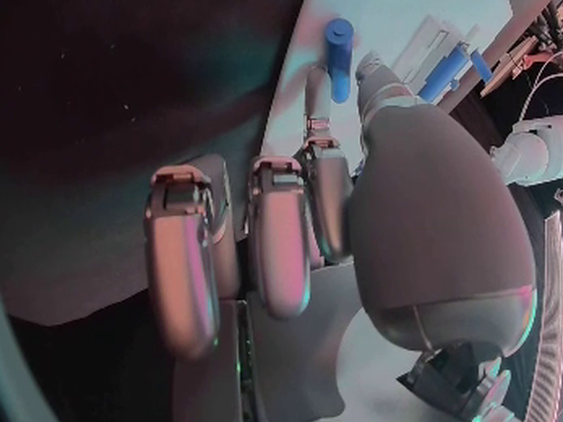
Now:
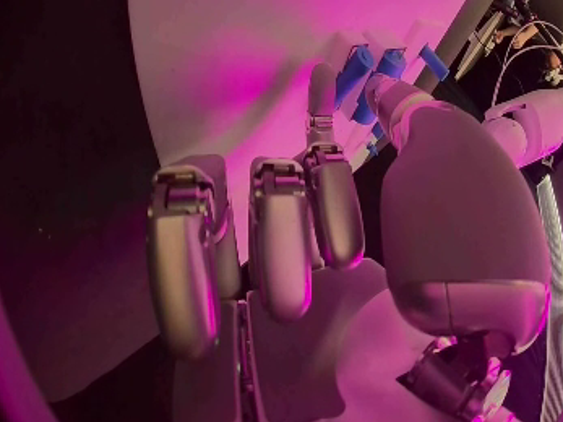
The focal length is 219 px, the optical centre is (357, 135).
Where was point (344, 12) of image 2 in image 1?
[439, 1]
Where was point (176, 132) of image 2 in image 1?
[308, 51]
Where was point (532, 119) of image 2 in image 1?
[556, 140]
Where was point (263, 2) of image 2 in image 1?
out of view
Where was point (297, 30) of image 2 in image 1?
[411, 3]
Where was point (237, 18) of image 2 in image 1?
out of view
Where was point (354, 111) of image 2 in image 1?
[422, 87]
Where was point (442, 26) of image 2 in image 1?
[489, 36]
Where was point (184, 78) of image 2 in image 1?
[337, 6]
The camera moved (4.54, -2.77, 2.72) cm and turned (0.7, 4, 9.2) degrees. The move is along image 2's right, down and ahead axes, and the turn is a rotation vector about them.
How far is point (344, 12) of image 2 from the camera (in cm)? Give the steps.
Same point in image 1: (439, 1)
Lens distortion: too large to triangulate
Depth ≈ 12.3 cm
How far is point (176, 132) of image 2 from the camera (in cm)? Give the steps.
Same point in image 1: (308, 51)
Lens distortion: too large to triangulate
Depth ≈ 8.0 cm
